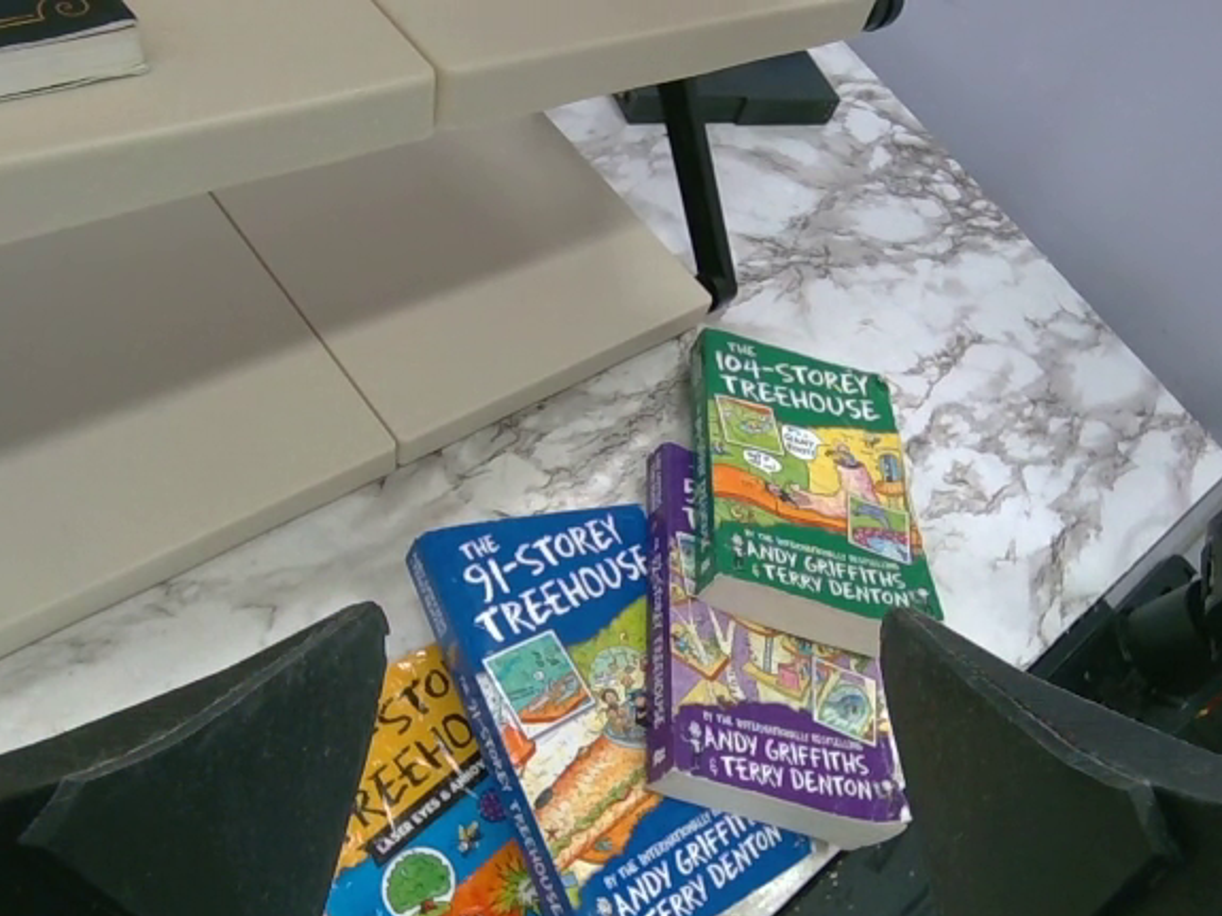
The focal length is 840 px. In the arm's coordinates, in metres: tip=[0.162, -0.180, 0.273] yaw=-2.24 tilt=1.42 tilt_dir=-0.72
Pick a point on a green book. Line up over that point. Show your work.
Green book: at (806, 532)
Where the gripper would land: (467, 844)
Offset right in the picture ≈ 0.154 m
Offset up in the picture ≈ 0.159 m
Picture right, in the arm's axes = (cos(yaw), sin(yaw)) = (cos(-2.24), sin(-2.24)) = (-0.620, -0.784)
Picture up, in the arm's axes = (-sin(yaw), cos(yaw)) = (0.784, -0.620)
Move = offset right × picture right + offset up × picture up = 0.154 × (-0.620, -0.784) + 0.159 × (0.784, -0.620) = (0.029, -0.219) m
Goal = tip + move = (0.162, -0.180) + (0.029, -0.219) = (0.191, -0.399) m
Length of the move = √(0.029² + (-0.219)²) = 0.221 m
Lined up to begin with (within 0.02 m)? 0.221 ≥ 0.02, so no
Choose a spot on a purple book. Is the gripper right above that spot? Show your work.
Purple book: at (770, 723)
Where the gripper would land: (467, 844)
Offset right in the picture ≈ 0.129 m
Offset up in the picture ≈ 0.056 m
Picture right, in the arm's axes = (cos(yaw), sin(yaw)) = (cos(-2.24), sin(-2.24)) = (-0.620, -0.784)
Picture up, in the arm's axes = (-sin(yaw), cos(yaw)) = (0.784, -0.620)
Move = offset right × picture right + offset up × picture up = 0.129 × (-0.620, -0.784) + 0.056 × (0.784, -0.620) = (-0.036, -0.136) m
Goal = tip + move = (0.162, -0.180) + (-0.036, -0.136) = (0.126, -0.316) m
Length of the move = √((-0.036)² + (-0.136)²) = 0.141 m
Lined up (within 0.02 m)? 0.141 ≥ 0.02, so no
